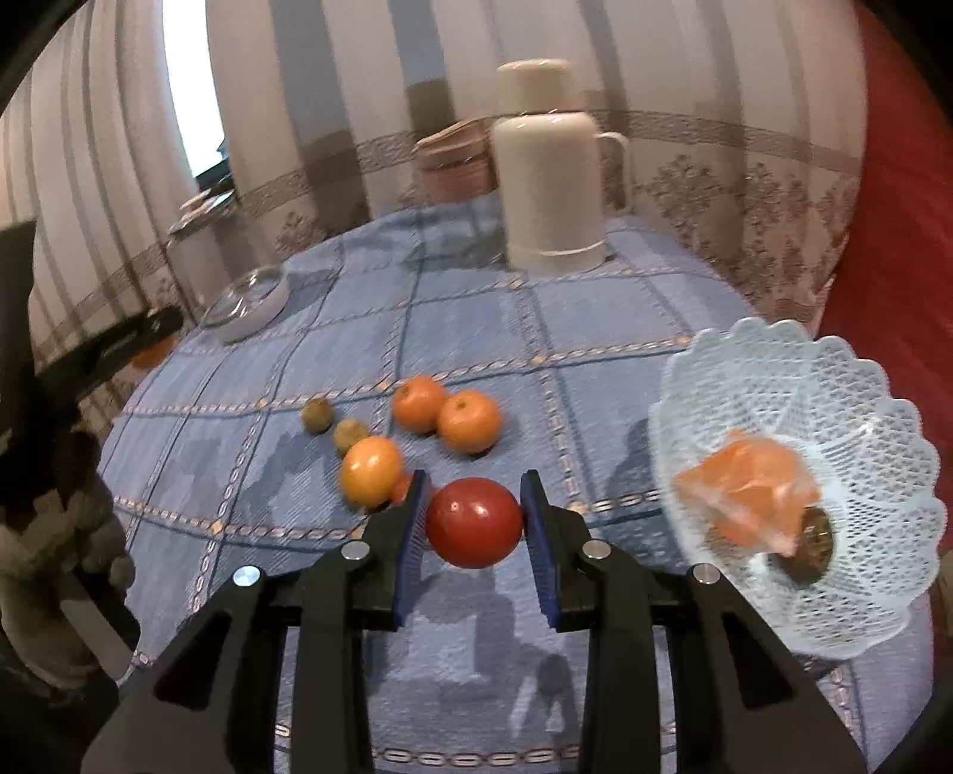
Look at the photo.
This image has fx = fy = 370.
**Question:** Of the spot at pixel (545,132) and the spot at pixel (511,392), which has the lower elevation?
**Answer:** the spot at pixel (511,392)

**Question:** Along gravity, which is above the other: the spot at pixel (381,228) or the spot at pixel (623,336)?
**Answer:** the spot at pixel (381,228)

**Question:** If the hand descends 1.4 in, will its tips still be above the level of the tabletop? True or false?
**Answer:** true

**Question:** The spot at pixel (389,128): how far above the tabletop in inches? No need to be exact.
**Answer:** around 7 in

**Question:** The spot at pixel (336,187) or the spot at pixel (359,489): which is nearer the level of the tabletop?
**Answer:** the spot at pixel (359,489)

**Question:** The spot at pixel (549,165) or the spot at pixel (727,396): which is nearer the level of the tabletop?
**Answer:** the spot at pixel (727,396)

